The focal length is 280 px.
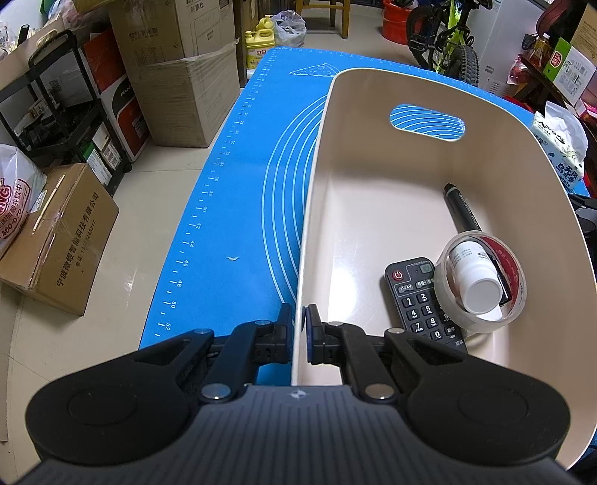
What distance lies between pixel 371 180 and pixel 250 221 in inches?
5.27

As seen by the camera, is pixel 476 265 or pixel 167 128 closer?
pixel 476 265

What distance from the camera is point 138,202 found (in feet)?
2.721

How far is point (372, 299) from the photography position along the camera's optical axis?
22.5 cm

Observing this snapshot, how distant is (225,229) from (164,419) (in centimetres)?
21.9

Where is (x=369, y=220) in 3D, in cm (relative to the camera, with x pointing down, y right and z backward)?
(-2.3, 6.6, -26.5)

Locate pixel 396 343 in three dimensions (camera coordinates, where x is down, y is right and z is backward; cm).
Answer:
(3.1, 3.0, -8.1)

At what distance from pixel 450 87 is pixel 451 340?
219 mm

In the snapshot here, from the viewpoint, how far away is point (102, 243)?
0.722 metres

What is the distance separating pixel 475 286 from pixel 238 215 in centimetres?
21.6

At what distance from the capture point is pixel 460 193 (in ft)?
0.884

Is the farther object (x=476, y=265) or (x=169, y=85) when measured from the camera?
(x=169, y=85)

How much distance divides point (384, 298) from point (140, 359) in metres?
0.198

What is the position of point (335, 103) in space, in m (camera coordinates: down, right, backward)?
(-0.112, 0.028, -0.203)

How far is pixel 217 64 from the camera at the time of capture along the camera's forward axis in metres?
0.798

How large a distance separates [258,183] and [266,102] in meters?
0.154

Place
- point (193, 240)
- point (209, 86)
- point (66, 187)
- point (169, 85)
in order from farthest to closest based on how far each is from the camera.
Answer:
1. point (209, 86)
2. point (169, 85)
3. point (66, 187)
4. point (193, 240)

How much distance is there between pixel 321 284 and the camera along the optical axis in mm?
225

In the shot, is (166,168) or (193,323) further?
(166,168)

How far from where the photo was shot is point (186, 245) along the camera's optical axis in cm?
24.5

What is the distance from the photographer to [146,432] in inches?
1.60

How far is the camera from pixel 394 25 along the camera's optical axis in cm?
148.4

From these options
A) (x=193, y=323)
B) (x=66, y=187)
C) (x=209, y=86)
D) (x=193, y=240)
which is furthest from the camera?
(x=209, y=86)
